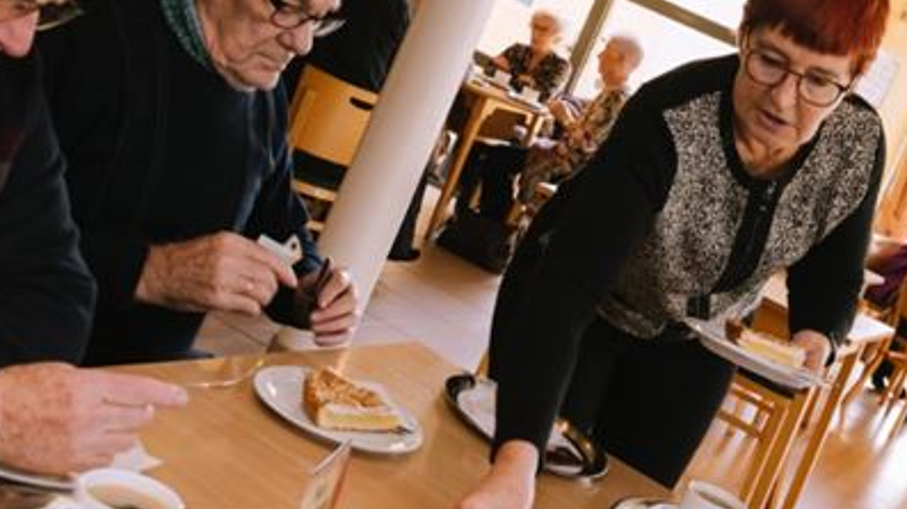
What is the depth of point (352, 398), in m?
1.527
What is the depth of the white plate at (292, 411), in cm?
151.7
